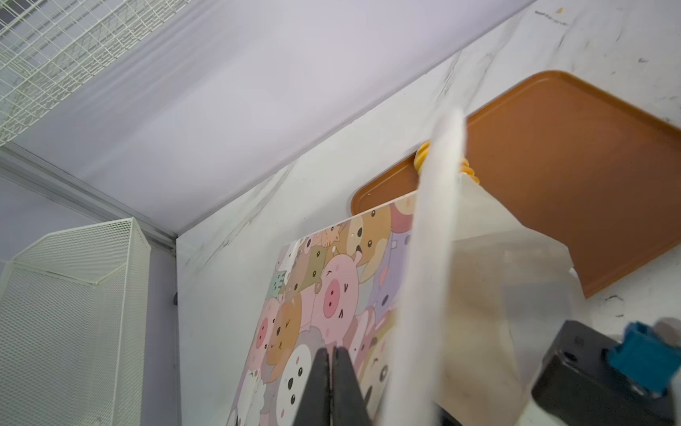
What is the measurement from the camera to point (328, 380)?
0.078 metres

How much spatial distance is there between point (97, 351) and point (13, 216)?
222 millimetres

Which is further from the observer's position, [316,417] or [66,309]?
[66,309]

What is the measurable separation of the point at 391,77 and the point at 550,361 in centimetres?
53.7

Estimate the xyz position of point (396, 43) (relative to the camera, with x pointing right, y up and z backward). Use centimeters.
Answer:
(10.3, 29.4, -50.0)

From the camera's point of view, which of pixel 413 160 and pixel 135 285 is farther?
pixel 413 160

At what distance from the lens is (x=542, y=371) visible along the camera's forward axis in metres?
0.108

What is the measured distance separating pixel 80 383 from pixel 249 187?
0.384 metres

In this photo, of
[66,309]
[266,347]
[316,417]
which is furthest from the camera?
[66,309]

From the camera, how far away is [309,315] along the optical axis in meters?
0.169

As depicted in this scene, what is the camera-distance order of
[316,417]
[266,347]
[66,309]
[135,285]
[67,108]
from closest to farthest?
[316,417] < [266,347] < [135,285] < [66,309] < [67,108]

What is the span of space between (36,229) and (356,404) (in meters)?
0.552

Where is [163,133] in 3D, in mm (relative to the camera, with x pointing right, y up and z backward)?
(-305, 129, -455)

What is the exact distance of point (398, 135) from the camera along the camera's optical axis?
49.0 cm

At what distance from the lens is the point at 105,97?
1.279ft

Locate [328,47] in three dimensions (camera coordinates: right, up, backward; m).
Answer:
(-0.021, 0.267, -0.461)

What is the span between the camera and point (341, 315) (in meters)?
0.145

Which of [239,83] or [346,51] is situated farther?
[346,51]

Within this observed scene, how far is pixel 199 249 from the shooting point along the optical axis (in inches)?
21.24

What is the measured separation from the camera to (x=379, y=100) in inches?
22.27

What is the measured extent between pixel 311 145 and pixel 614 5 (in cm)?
56.3

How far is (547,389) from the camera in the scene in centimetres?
10.5

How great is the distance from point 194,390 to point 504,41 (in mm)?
766
